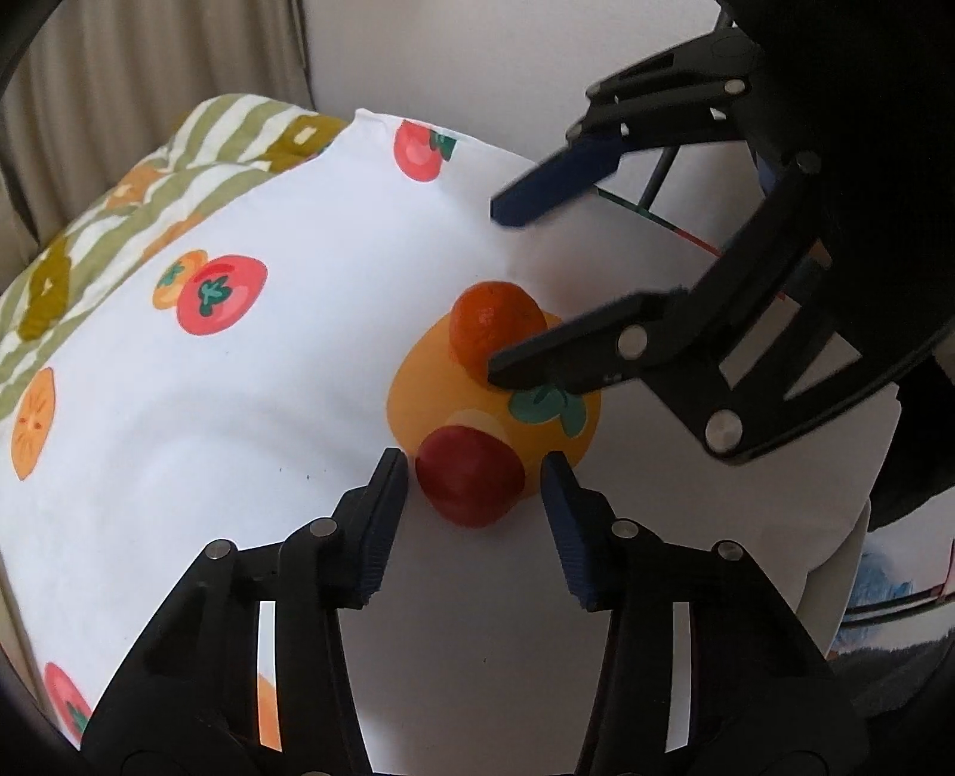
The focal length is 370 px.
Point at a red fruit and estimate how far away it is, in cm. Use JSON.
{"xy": [471, 475], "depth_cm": 10.2}
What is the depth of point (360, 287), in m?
0.17
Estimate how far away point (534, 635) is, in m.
0.10
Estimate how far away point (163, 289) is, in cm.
16.1
